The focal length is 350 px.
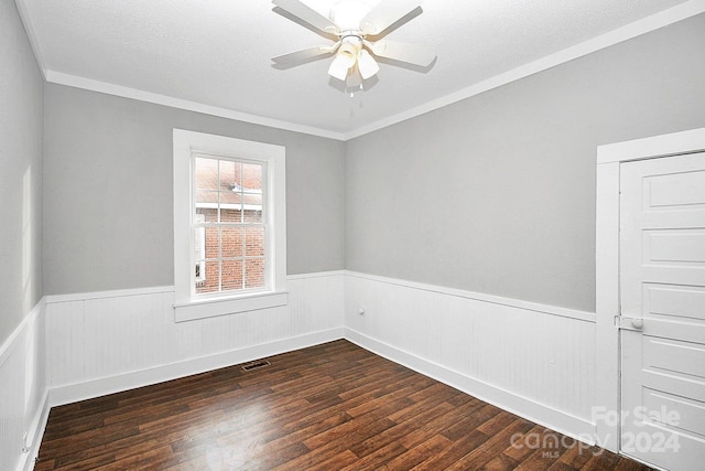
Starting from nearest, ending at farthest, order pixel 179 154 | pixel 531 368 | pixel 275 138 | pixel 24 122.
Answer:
pixel 24 122 < pixel 531 368 < pixel 179 154 < pixel 275 138

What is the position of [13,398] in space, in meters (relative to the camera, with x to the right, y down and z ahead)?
(-1.85, 0.89, 1.91)

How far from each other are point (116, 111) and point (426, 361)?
3.89 meters

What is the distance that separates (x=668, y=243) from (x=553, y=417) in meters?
1.48

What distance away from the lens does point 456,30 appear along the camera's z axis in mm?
2346

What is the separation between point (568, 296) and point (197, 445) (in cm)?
288

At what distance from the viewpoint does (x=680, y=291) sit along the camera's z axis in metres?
2.12

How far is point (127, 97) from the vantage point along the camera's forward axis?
130 inches

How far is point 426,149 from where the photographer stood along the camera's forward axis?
145 inches

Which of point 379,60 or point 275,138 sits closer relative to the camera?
point 379,60

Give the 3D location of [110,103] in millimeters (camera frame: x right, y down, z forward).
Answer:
(-2234, -1221, 3225)

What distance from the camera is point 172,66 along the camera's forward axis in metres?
2.85

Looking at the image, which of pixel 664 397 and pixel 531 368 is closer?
pixel 664 397

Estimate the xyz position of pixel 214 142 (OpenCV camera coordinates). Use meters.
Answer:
(-1.49, -1.00, 3.77)

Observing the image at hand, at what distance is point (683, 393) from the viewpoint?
6.94 feet

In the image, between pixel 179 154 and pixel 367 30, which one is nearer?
pixel 367 30

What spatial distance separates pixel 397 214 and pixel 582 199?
1.92m

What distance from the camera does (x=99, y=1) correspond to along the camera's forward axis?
6.73 feet

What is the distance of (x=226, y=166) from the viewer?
4000 millimetres

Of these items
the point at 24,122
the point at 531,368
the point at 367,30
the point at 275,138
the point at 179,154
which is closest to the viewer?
the point at 367,30

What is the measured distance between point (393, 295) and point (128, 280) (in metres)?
2.75

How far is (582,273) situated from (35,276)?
4.02m

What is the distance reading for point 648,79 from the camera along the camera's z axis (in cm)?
221
